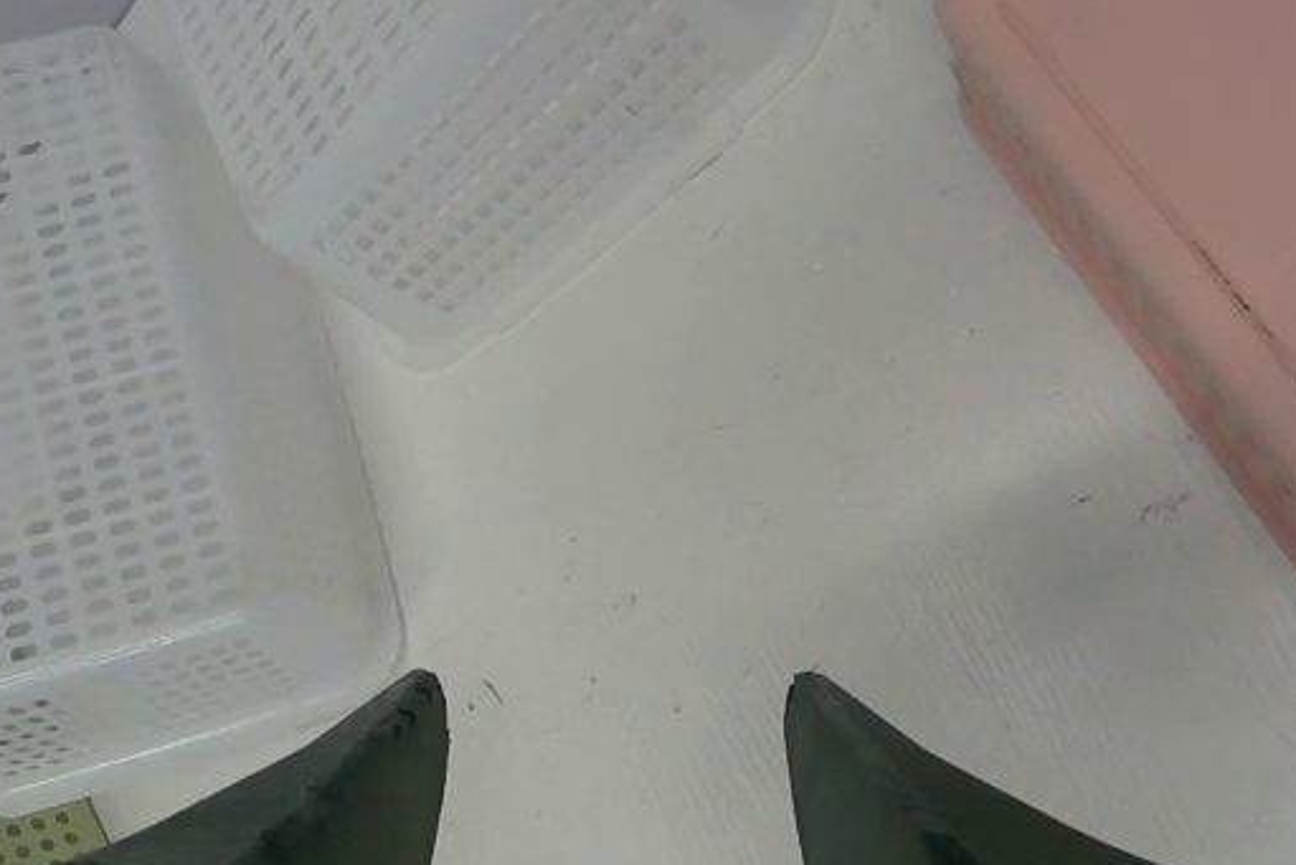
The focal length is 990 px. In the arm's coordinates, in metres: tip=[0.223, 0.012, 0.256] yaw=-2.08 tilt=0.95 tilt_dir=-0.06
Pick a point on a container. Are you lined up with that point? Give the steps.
Container: at (82, 292)
Where the gripper would land if it went straight down: (963, 593)
Offset right in the picture ≈ -0.367 m
Offset up in the picture ≈ 0.126 m
Picture right, in the arm's axes = (cos(yaw), sin(yaw)) = (cos(-2.08), sin(-2.08)) = (-0.487, -0.873)
Picture up, in the arm's axes = (-sin(yaw), cos(yaw)) = (0.873, -0.487)
Move = offset right × picture right + offset up × picture up = -0.367 × (-0.487, -0.873) + 0.126 × (0.873, -0.487) = (0.289, 0.259) m
Target = tip + move = (0.223, 0.012) + (0.289, 0.259) = (0.512, 0.271) m
Length of the move = √(0.289² + 0.259²) = 0.388 m
Lined up (within 0.02 m)? 0.388 ≥ 0.02, so no
